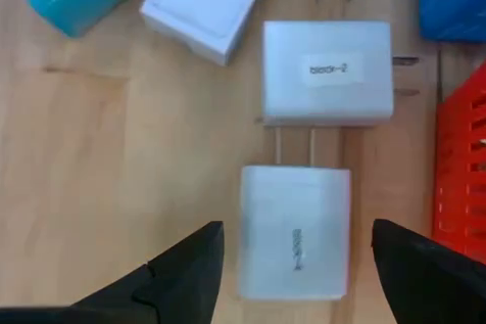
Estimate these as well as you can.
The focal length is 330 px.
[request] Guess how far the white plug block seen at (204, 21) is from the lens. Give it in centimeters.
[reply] 12.3 centimeters.
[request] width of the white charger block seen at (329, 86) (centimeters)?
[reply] 4.7 centimeters.
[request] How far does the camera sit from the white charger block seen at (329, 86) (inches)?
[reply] 4.7 inches.
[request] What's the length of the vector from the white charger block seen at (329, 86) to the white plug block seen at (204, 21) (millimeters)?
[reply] 52 millimeters.
